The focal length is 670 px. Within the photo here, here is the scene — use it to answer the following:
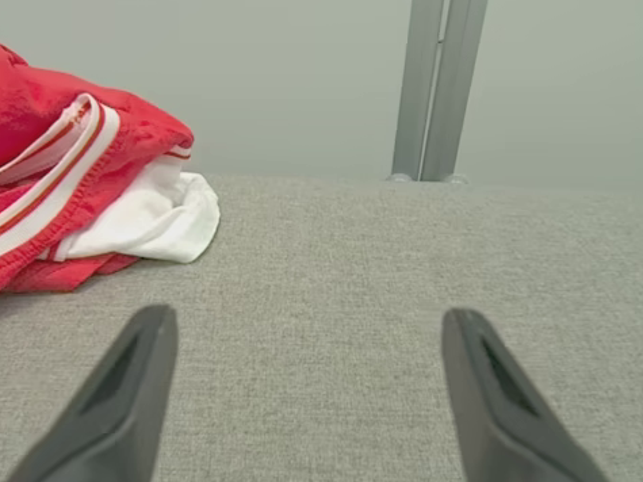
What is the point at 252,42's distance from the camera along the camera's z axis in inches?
27.79

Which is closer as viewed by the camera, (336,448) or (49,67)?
(336,448)

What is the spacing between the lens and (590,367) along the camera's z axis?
0.281 meters

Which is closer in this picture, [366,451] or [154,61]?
[366,451]

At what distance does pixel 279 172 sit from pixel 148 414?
2.293ft

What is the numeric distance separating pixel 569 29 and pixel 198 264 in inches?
21.36

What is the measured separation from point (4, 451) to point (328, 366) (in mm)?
128

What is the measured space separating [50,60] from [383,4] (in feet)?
1.166

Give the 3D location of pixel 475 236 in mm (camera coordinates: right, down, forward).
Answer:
(88, -3, 382)

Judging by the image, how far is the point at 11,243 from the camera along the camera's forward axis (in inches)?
11.39

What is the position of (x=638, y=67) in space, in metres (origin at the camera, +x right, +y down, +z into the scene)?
(0.337, -0.185, 0.729)

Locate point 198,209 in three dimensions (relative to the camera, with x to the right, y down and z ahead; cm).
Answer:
(-6.6, -1.7, 35.4)

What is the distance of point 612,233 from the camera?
1.304ft

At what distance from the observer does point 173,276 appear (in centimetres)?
32.5

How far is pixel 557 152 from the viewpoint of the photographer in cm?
77.6

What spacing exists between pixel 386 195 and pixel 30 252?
8.95 inches

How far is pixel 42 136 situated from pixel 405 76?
0.491 m

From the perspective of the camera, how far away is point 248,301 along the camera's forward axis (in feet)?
1.018

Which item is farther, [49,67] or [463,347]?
[49,67]

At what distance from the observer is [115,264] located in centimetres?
32.7

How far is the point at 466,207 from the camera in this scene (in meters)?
0.423

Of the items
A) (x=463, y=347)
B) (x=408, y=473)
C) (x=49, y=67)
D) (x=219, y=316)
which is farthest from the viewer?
(x=49, y=67)

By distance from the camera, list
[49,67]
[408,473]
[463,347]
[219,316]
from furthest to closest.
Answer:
1. [49,67]
2. [219,316]
3. [408,473]
4. [463,347]
